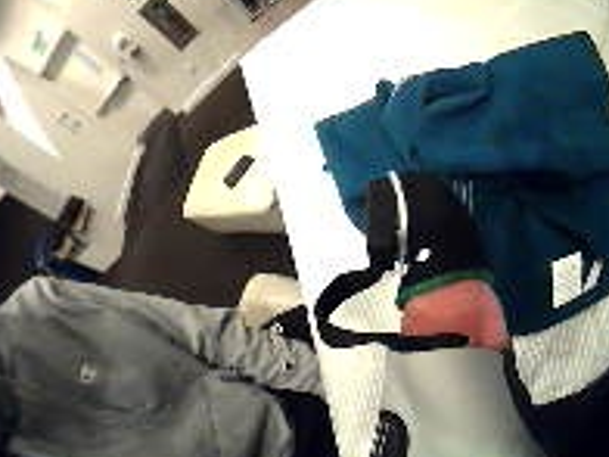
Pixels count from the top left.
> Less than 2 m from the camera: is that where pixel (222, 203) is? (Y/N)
Y
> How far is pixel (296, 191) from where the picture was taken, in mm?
342
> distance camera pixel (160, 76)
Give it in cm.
227.0
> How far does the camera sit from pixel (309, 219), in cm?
31.5
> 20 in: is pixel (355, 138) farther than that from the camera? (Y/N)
N
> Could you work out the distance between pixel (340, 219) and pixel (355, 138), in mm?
99
